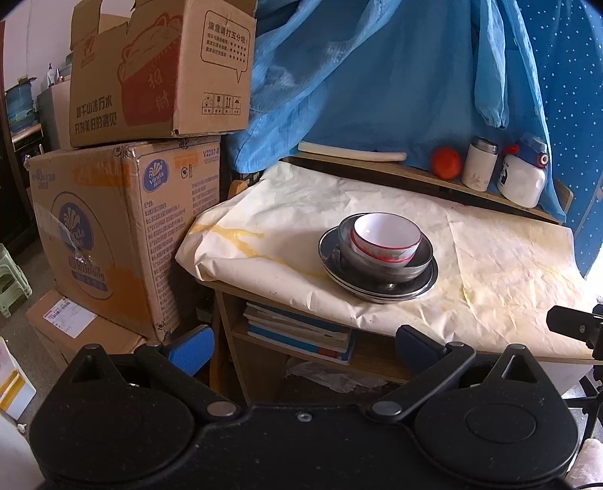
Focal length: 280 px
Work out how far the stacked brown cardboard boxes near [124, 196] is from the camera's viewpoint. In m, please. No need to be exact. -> around 0.27 m
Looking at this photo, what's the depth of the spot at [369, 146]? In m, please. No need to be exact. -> around 0.59 m
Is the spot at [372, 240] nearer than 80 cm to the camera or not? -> yes
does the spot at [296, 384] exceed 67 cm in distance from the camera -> yes
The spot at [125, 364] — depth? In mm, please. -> around 81 mm
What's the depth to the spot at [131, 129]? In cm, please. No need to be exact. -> around 27 cm
